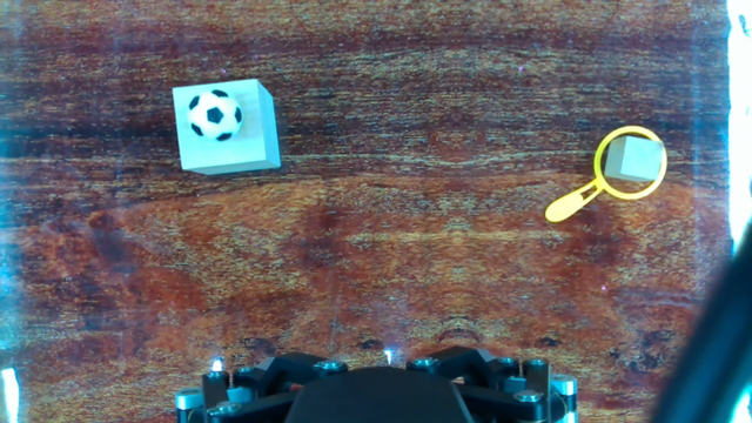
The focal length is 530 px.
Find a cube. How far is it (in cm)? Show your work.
Location: (243, 153)
Edges: (178, 132), (275, 122)
Span in pixels = √((275 − 178)² + (132 − 122)²) = 98 px
Physical span ≈ 7.3 cm
Depth = focal length × physical span ÷ span in pixels = 530 × 7.3 ÷ 98 = 39.5 cm
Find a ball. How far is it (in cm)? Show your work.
Location: (215, 115)
Edges: (190, 122), (239, 110)
Span in pixels = √((239 − 190)² + (122 − 110)²) = 50 px
Physical span ≈ 3.3 cm
Depth = focal length × physical span ÷ span in pixels = 530 × 3.3 ÷ 50 = 35.0 cm
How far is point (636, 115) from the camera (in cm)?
44.8
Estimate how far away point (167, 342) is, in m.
0.447
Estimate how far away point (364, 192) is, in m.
0.446
